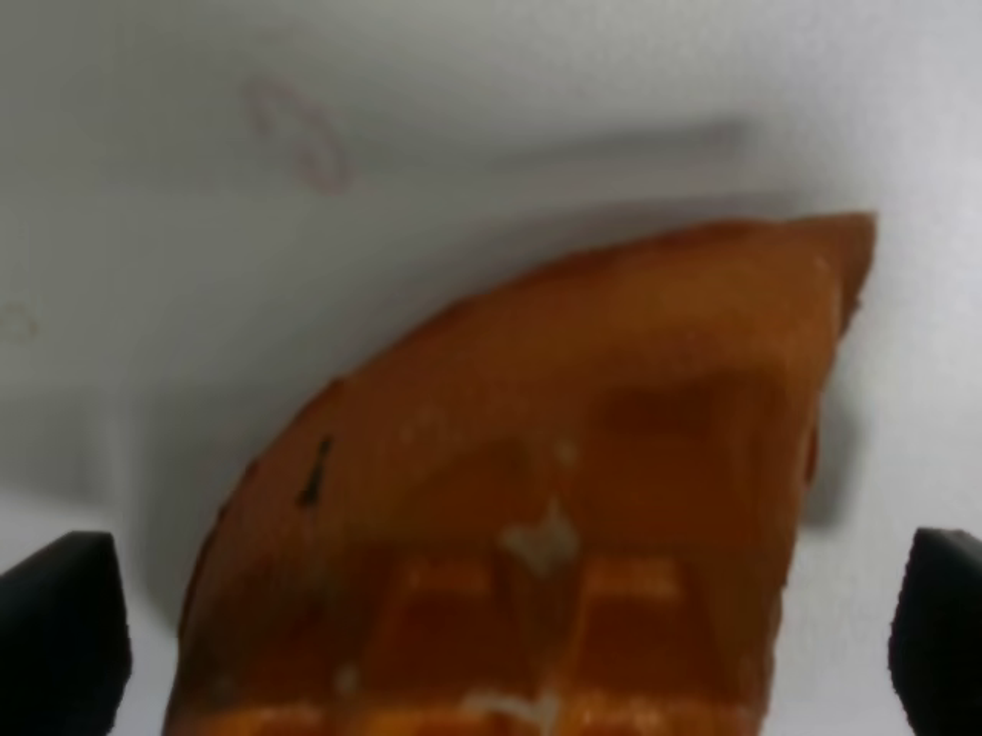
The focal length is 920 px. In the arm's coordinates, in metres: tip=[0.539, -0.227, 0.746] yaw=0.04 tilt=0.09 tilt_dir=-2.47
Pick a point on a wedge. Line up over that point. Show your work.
Wedge: pixel (553, 508)
Going straight down, the gripper lands at: (523, 610)
Offset right in the image ≈ 0.004 m
Offset up in the image ≈ 0.024 m
Image right, in the arm's axes = (cos(yaw), sin(yaw)) = (cos(0.04), sin(0.04)) = (0.999, 0.040)
Image up, in the arm's axes = (-sin(yaw), cos(yaw)) = (-0.040, 0.999)
Move = offset right · image right + offset up · image up = 0.004 · (0.999, 0.040) + 0.024 · (-0.040, 0.999) = (0.003, 0.024) m
New position = tip + move = (0.539, -0.227) + (0.003, 0.024) = (0.542, -0.203) m
Length of the move = √(0.003² + 0.024²) = 0.024 m
Already lined up (within 0.02 m)? 0.024 ≥ 0.02, so no
